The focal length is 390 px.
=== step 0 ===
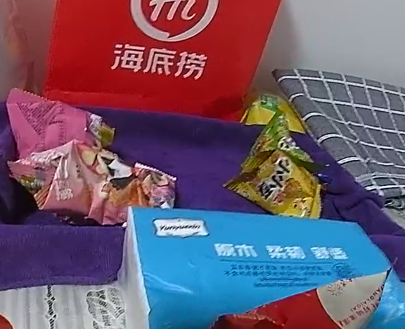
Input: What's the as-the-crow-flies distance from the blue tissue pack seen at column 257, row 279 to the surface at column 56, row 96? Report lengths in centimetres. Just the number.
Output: 30
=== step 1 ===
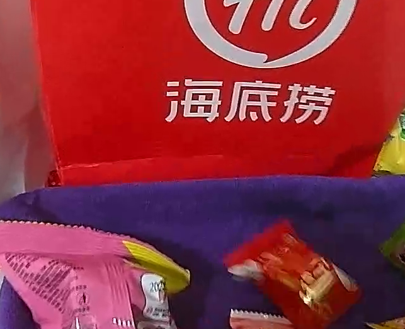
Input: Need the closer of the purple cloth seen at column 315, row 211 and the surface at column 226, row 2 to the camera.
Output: surface at column 226, row 2
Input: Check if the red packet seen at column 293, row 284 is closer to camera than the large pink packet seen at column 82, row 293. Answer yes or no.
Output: No.
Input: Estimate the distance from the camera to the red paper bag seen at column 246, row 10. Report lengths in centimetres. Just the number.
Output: 18
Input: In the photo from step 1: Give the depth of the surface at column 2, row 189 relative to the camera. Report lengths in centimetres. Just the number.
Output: 22
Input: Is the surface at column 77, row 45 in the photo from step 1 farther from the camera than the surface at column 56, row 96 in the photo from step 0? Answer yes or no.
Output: No.
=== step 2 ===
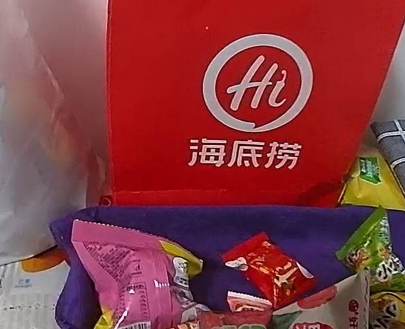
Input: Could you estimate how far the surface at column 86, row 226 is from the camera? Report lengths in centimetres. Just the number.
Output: 28
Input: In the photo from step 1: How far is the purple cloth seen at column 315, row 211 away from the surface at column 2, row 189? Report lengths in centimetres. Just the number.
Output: 21
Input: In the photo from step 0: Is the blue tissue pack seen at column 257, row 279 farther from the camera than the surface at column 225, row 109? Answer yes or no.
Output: No.
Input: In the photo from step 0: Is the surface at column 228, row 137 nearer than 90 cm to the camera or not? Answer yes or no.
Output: Yes.
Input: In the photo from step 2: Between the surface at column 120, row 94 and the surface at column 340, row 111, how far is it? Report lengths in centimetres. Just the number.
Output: 18
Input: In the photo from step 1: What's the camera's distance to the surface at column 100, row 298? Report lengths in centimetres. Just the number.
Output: 15
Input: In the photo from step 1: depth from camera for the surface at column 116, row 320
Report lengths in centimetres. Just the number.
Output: 14
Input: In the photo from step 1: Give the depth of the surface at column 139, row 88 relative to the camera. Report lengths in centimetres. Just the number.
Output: 20
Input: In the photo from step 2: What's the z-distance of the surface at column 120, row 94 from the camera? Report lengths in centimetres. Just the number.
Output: 28
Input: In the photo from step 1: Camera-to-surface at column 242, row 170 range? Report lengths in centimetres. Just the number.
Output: 25
